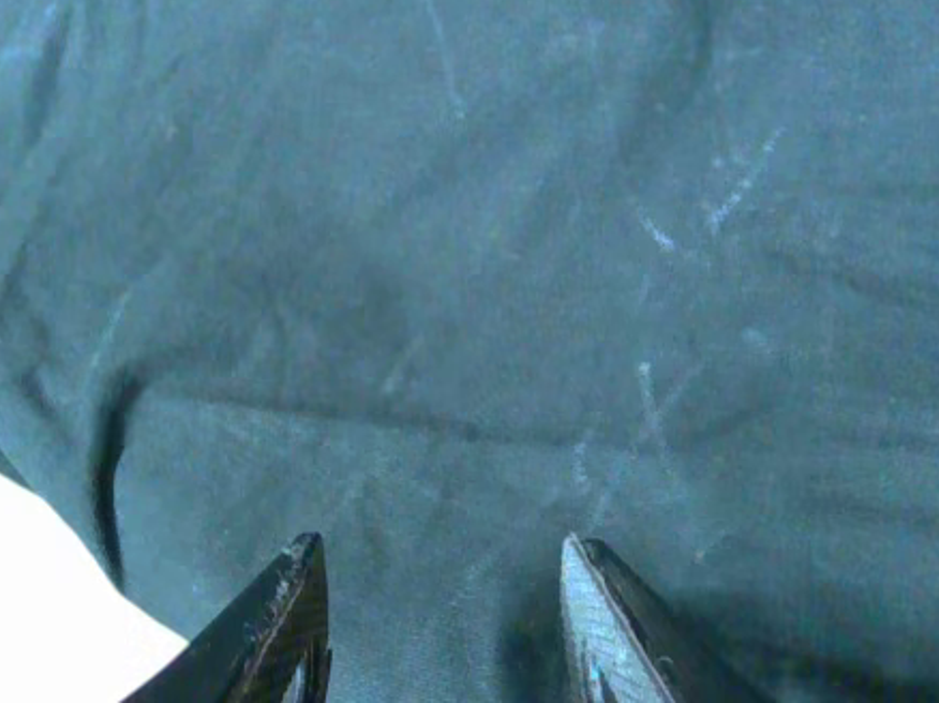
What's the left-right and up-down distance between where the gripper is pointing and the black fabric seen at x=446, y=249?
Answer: 0.4 cm left / 1.5 cm up
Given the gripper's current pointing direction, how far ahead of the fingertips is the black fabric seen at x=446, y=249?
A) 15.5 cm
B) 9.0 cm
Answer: B
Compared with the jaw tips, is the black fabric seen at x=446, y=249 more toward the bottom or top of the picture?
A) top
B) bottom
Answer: A
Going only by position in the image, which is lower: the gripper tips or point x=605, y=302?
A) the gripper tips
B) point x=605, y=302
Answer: A
